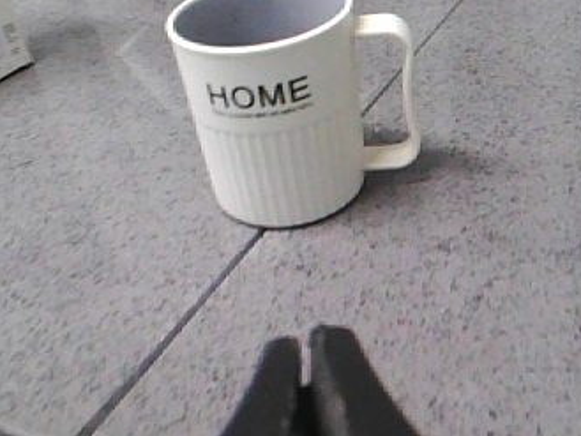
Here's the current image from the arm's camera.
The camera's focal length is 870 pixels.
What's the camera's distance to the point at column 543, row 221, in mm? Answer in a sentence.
The range from the camera to the point at column 543, row 221 is 383 mm.
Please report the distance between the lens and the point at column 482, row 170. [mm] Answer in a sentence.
The camera depth at the point at column 482, row 170 is 421 mm.
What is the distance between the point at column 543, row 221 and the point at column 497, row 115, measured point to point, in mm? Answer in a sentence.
The 3D distance between the point at column 543, row 221 and the point at column 497, row 115 comes to 93 mm.
